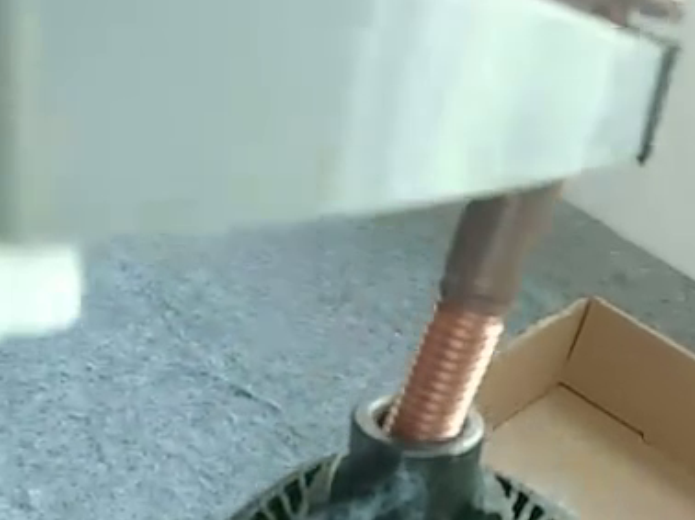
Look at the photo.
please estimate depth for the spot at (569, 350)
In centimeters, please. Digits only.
37.9
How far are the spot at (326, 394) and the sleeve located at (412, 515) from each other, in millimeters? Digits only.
266
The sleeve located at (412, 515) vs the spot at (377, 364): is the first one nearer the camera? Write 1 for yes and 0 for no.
1
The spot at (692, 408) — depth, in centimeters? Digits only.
34.1
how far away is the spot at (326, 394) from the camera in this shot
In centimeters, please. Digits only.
36.9
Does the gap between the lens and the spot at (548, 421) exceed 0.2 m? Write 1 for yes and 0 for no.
1
